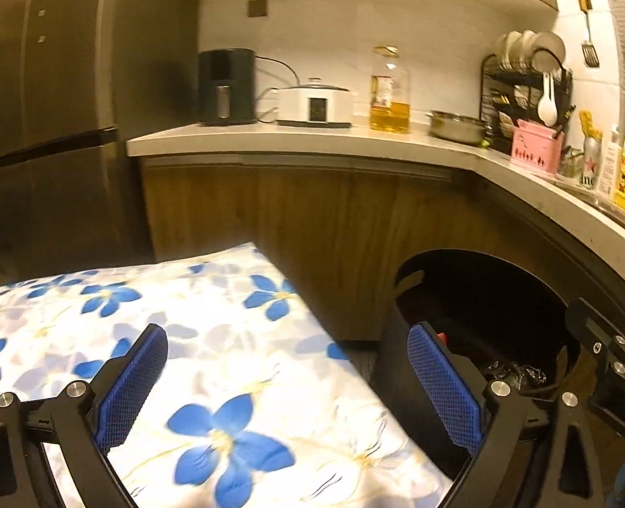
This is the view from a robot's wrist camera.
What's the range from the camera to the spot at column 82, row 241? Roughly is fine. 70cm
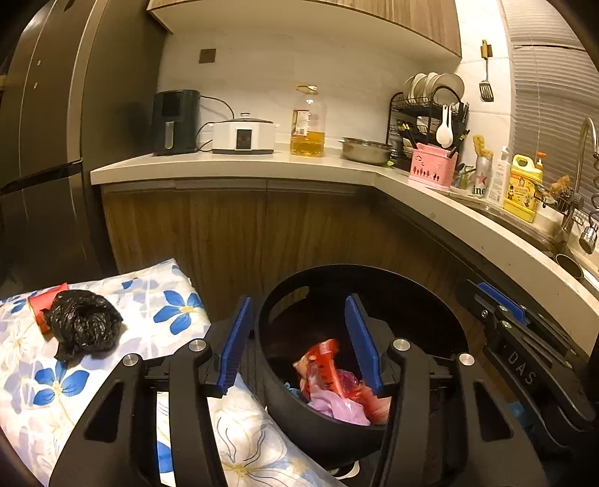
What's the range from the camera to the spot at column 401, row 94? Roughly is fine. 102cm
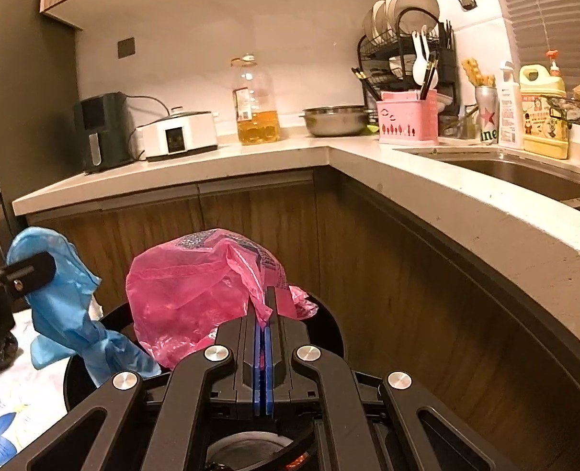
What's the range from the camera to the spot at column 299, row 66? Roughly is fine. 112cm
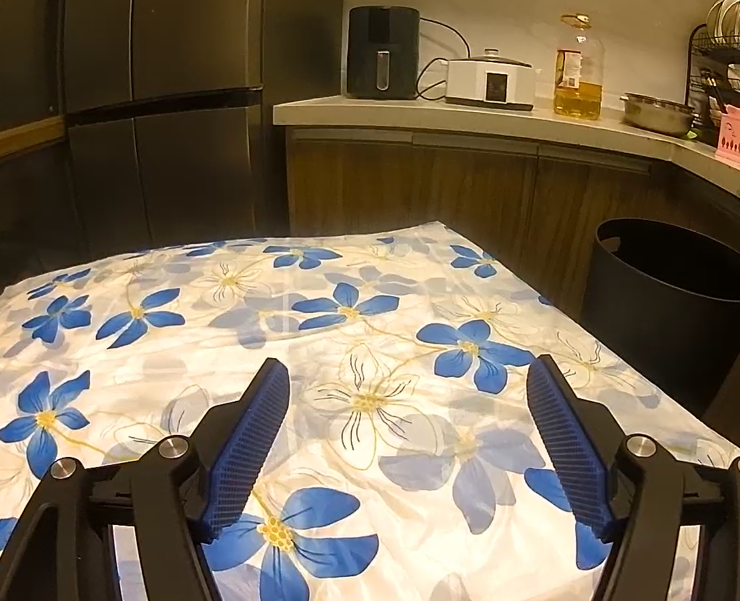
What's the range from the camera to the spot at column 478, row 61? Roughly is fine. 97cm
